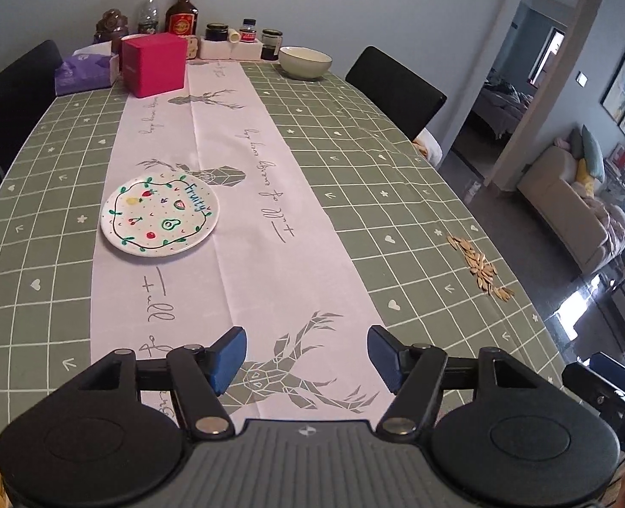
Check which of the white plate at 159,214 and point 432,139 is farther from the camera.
point 432,139
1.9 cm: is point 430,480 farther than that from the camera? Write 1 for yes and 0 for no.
1
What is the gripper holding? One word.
Nothing
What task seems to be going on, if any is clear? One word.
Unclear
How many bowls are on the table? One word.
One
